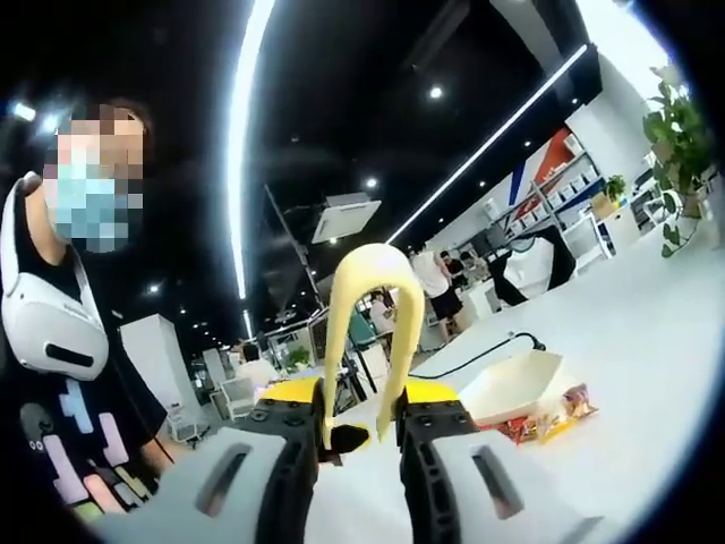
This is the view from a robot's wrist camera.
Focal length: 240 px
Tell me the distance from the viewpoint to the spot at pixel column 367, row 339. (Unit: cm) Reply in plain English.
I'd estimate 199 centimetres.
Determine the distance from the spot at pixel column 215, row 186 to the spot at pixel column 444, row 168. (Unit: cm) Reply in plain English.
My estimate is 358 centimetres.
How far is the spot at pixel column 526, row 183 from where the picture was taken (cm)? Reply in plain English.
390 centimetres, roughly.
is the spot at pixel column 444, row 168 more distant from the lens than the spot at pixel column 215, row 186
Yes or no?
Yes.
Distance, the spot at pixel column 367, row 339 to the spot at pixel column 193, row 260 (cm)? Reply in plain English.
Somewhere around 315 centimetres.
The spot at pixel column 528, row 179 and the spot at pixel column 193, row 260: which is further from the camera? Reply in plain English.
Farther: the spot at pixel column 528, row 179
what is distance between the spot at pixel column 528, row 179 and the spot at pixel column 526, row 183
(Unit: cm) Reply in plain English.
Estimated: 10 centimetres.
